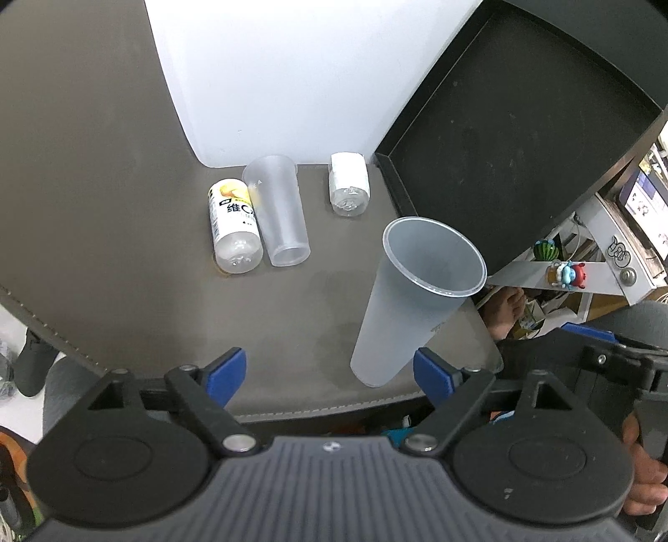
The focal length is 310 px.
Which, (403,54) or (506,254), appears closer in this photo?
(506,254)

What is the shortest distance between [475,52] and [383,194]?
0.281 meters

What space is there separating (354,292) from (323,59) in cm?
34.5

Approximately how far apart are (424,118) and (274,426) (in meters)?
0.459

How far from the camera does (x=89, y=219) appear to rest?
0.191 metres

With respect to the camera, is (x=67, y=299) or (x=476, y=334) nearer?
(x=67, y=299)

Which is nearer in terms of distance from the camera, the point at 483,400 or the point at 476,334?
the point at 483,400

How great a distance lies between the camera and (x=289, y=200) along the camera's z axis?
0.393 meters

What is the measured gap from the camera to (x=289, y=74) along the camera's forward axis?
0.388 m

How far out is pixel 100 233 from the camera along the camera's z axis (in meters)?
0.204

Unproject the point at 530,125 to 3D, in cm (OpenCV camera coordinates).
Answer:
(22.0, -17.0, 25.3)

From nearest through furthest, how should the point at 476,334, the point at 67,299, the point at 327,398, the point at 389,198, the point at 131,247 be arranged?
the point at 67,299 → the point at 131,247 → the point at 327,398 → the point at 476,334 → the point at 389,198

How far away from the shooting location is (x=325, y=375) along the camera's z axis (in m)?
0.332

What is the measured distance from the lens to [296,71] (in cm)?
38.4

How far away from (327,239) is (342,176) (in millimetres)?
93

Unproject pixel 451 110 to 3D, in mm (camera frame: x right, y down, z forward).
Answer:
(172, -238, 359)

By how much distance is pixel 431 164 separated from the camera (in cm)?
40.6

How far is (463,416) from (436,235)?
19.2cm

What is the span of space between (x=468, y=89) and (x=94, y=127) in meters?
0.435

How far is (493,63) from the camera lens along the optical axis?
11.08 inches

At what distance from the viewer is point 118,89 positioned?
0.230 metres

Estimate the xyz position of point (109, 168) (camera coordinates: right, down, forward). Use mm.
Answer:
(-205, -107, 227)

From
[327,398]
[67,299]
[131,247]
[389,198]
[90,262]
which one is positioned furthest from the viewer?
[389,198]
